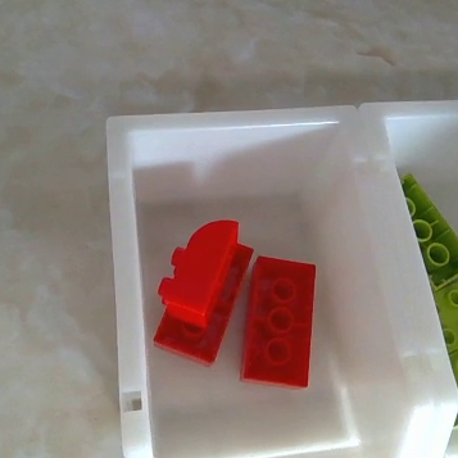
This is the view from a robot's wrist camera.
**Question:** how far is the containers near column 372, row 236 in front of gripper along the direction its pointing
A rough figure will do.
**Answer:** 5 in

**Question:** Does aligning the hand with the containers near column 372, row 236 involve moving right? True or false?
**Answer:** true

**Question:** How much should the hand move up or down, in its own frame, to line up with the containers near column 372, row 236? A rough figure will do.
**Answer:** 1 in down

